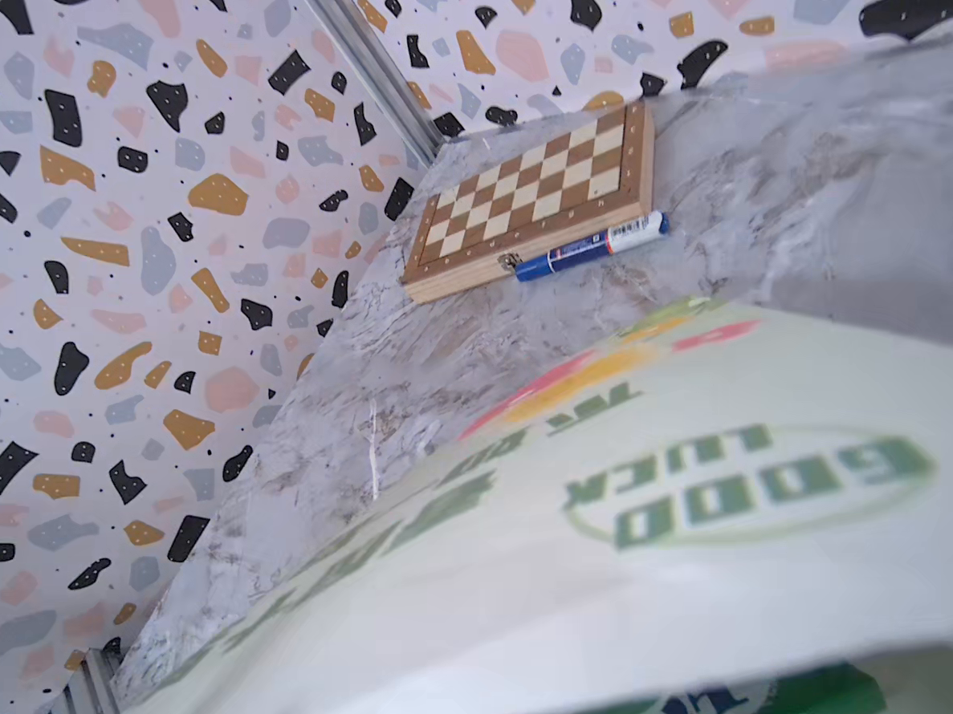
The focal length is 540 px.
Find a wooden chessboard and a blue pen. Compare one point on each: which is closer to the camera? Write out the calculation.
Wooden chessboard: at (572, 189), depth ≈ 45.5 cm
Blue pen: at (652, 225), depth ≈ 40.1 cm
Compare the depths: 40.1 < 45.5
Closer: blue pen
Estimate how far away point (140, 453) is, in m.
0.612
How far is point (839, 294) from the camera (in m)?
0.313
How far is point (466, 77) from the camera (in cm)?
63.5
